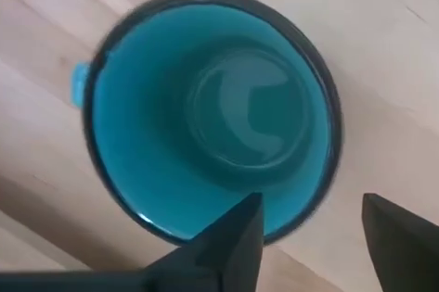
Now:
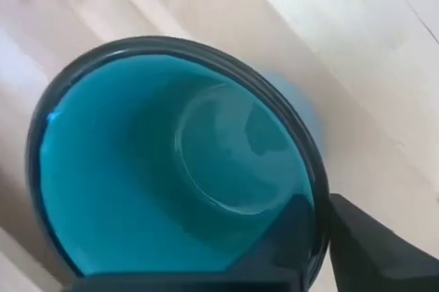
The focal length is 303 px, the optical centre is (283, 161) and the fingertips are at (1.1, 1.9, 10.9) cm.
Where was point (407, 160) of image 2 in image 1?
[417, 123]
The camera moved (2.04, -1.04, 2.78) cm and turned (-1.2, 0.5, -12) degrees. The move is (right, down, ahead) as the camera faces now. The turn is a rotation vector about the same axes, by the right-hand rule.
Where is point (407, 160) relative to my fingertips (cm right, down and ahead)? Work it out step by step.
Same point in image 1: (417, 123)
Lens distortion: small
Without the rotation = (417, 123) rotated by (1.2, -0.5, 12) degrees = (420, 145)
Parallax in y = 145 - 160 = -15 px
Pixels from centre = 145 - 161 = -16 px
Depth = (focal length * move down - pixels from centre * move ahead) / parallax = (303 * (-1.04) - (-16) * 2.78) / (-15) = (-315.12 - (-44.48)) / (-15) = -270.64 / (-15) = 18.0 cm
Right of the camera = (x - centre x) * depth / focal length = (407 - 283) * 18.0 / 303 = 7.4 cm
Down from the camera = (y - centre y) * depth / focal length = (160 - 161) * 18.0 / 303 = -0.1 cm
Offset = (right, down, depth) - fingertips = (7.4, -0.1, 18.0) - (1.1, 1.9, 10.9) = (6.3, -2.0, 7.1) cm
Between the fingers? no
